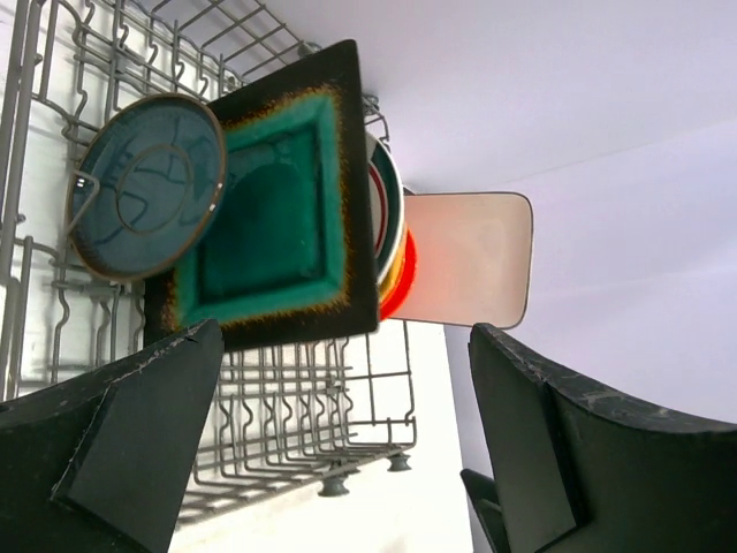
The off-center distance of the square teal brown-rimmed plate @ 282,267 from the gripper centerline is 4.9 centimetres left.
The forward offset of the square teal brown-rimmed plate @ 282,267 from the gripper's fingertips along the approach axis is 12.5 centimetres.
